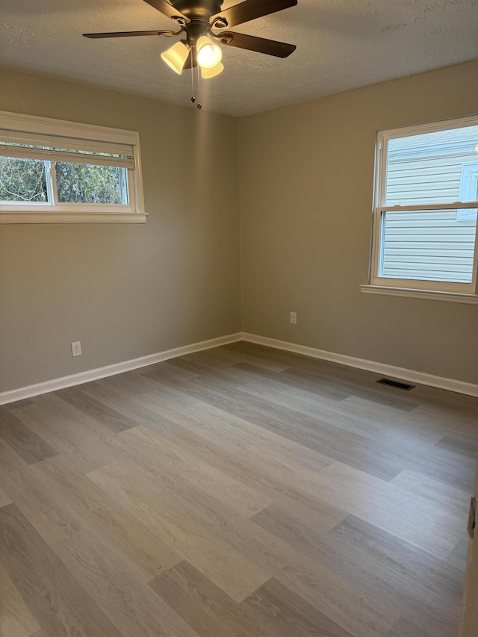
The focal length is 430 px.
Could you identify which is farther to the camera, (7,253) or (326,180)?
(326,180)

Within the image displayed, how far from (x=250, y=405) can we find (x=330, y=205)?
195 cm

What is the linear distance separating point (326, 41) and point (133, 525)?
2827mm

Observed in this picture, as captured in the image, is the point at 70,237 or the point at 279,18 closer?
the point at 279,18

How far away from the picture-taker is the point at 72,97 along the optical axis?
325 cm

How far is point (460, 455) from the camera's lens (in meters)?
2.41

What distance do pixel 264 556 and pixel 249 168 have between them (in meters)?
3.72

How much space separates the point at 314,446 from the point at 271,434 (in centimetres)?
29

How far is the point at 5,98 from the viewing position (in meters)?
2.96

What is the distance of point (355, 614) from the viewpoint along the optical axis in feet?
4.73

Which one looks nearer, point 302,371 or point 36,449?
point 36,449

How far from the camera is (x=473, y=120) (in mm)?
2998

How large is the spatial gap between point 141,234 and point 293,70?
1.80m

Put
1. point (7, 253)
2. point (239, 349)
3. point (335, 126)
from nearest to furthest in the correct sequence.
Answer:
point (7, 253)
point (335, 126)
point (239, 349)

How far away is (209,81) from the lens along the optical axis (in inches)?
129

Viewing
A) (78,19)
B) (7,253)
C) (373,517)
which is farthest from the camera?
(7,253)

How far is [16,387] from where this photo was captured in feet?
10.7

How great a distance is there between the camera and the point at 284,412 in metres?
2.97

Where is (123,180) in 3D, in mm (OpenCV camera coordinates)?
(-1001, -1199, 3715)

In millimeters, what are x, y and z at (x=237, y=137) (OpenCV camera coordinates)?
(-12, -1899, 4480)

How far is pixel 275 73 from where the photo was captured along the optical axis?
308 centimetres

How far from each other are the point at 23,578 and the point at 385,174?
138 inches

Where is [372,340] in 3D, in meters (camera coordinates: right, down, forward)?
(1.17, 0.20, 3.77)
